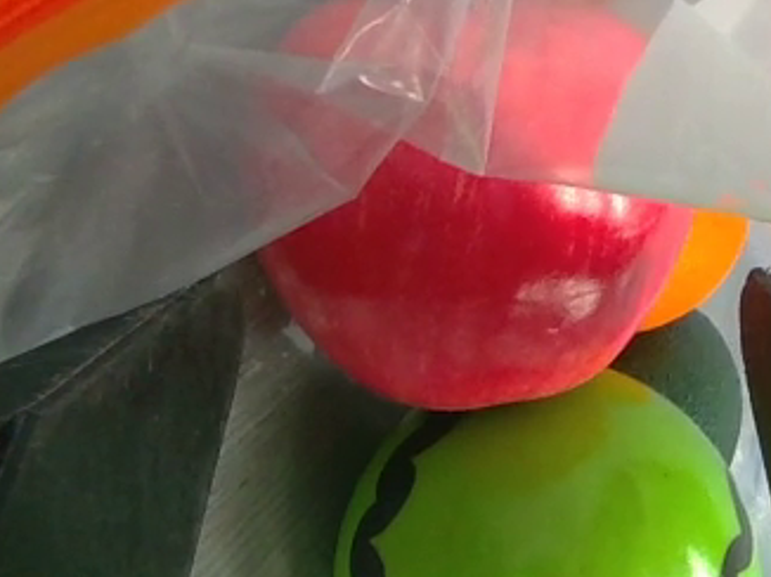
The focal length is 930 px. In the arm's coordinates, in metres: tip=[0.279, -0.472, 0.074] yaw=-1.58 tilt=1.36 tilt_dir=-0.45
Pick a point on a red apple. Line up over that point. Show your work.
Red apple: at (459, 287)
Spot straight below the gripper: (490, 284)
Error right in the picture ≈ -0.004 m
Error up in the picture ≈ -0.001 m
Picture right, in the arm's axes = (cos(yaw), sin(yaw)) = (cos(-1.58), sin(-1.58)) = (-0.009, -1.000)
Picture up, in the arm's axes = (-sin(yaw), cos(yaw)) = (1.000, -0.009)
Move = error right × picture right + error up × picture up = -0.004 × (-0.009, -1.000) + (-0.001) × (1.000, -0.009) = (-0.001, 0.004) m
Target = tip + move = (0.279, -0.472) + (-0.001, 0.004) = (0.278, -0.468) m
Length of the move = √((-0.001)² + 0.004²) = 0.004 m
Already lined up (within 0.02 m)? 0.004 < 0.02, so yes
